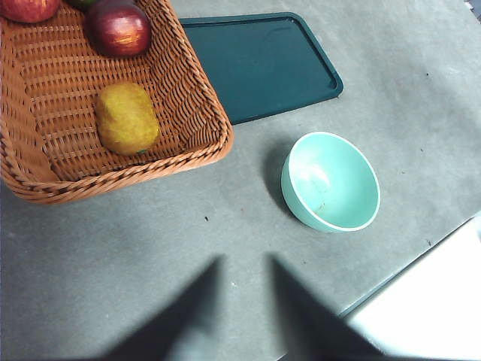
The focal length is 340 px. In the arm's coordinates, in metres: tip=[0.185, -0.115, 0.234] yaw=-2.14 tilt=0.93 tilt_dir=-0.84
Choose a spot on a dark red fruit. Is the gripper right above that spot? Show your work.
Dark red fruit: pixel (119, 28)
Spot straight below the gripper: (162, 332)
Gap right in the picture: about -0.086 m
Gap up in the picture: about 0.266 m
Picture right, in the arm's axes = (cos(yaw), sin(yaw)) = (cos(-2.14), sin(-2.14)) = (-0.539, -0.842)
Picture up, in the arm's axes = (-sin(yaw), cos(yaw)) = (0.842, -0.539)
Move = gap right * picture right + gap up * picture up = -0.086 * (-0.539, -0.842) + 0.266 * (0.842, -0.539) = (0.270, -0.071) m
Target = tip + move = (0.185, -0.115) + (0.270, -0.071) = (0.455, -0.186) m
Length of the move = sqrt(0.270^2 + (-0.071)^2) = 0.279 m
Lined up (within 0.02 m)? 0.279 >= 0.02, so no
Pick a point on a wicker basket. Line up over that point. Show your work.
Wicker basket: pixel (196, 142)
Spot straight below the gripper: (162, 332)
Gap right in the picture: about 0.008 m
Gap up in the picture: about 0.179 m
Picture right, in the arm's axes = (cos(yaw), sin(yaw)) = (cos(-2.14), sin(-2.14)) = (-0.539, -0.842)
Picture up, in the arm's axes = (-sin(yaw), cos(yaw)) = (0.842, -0.539)
Move = gap right * picture right + gap up * picture up = 0.008 * (-0.539, -0.842) + 0.179 * (0.842, -0.539) = (0.146, -0.103) m
Target = tip + move = (0.185, -0.115) + (0.146, -0.103) = (0.331, -0.218) m
Length of the move = sqrt(0.146^2 + (-0.103)^2) = 0.179 m
Lined up before moving (within 0.02 m)? 0.179 >= 0.02, so no
